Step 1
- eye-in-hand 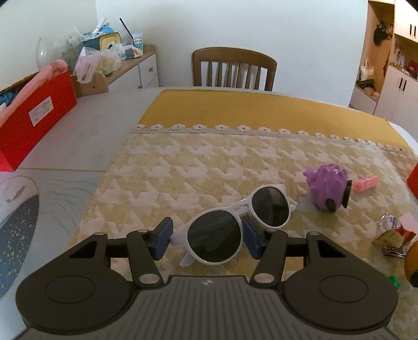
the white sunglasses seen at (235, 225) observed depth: 13 cm
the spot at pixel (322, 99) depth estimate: 104 cm
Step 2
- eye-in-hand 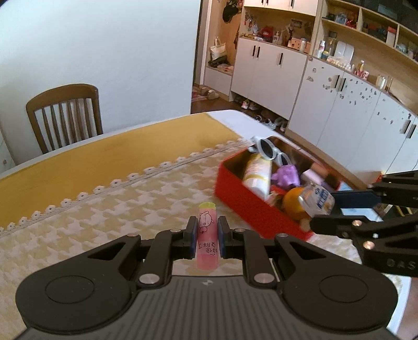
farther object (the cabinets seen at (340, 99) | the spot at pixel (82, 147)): the cabinets seen at (340, 99)
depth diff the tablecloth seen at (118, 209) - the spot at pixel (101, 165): -7 cm
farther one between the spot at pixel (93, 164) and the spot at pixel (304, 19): the spot at pixel (304, 19)
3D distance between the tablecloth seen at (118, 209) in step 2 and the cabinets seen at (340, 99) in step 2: 194 cm
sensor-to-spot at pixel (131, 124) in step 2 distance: 115 cm
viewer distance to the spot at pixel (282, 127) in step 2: 212 cm
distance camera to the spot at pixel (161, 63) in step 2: 102 cm
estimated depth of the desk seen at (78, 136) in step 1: 30 cm
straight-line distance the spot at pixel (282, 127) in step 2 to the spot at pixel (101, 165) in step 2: 214 cm
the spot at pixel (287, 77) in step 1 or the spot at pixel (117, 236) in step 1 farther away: the spot at pixel (287, 77) in step 1
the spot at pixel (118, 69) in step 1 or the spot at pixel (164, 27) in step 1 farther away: the spot at pixel (164, 27) in step 1
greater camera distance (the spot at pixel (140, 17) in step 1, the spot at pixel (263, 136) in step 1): the spot at pixel (140, 17) in step 1
